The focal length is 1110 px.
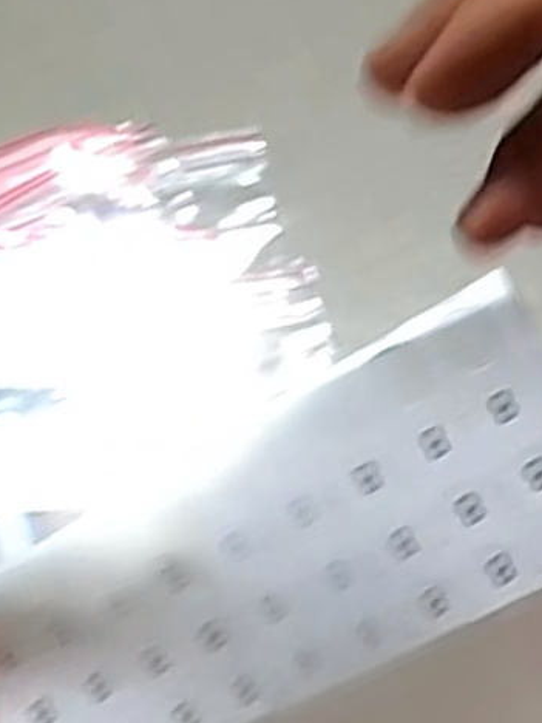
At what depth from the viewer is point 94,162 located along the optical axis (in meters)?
0.338

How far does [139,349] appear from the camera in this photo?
0.305m

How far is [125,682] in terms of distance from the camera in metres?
0.190

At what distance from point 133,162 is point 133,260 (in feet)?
0.120

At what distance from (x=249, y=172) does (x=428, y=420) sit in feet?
0.588

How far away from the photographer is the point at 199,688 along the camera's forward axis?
187 millimetres

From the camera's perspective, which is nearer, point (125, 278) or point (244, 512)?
point (244, 512)

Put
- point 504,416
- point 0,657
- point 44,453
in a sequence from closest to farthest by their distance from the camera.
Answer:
point 504,416 < point 0,657 < point 44,453

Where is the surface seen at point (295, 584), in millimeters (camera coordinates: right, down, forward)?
(4, 36, 180)

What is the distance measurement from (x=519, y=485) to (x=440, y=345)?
1.01 inches

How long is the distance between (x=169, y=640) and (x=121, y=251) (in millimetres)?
159

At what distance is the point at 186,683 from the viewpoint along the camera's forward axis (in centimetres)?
18.8

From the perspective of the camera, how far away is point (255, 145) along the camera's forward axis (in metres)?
0.344

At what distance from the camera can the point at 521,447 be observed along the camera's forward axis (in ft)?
0.565

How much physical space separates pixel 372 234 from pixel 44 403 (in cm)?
10.6

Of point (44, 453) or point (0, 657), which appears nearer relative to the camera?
point (0, 657)

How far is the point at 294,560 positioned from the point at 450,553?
2.5 cm

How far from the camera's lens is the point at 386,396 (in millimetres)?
174

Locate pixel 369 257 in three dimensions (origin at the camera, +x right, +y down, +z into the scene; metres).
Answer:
(0.029, -0.030, 0.324)

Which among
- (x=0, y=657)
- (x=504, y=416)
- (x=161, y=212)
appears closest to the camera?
(x=504, y=416)

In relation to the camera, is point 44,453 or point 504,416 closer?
point 504,416

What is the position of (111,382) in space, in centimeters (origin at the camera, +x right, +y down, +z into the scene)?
(-4.2, 0.6, 30.1)

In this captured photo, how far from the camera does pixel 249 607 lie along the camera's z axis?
0.181 m
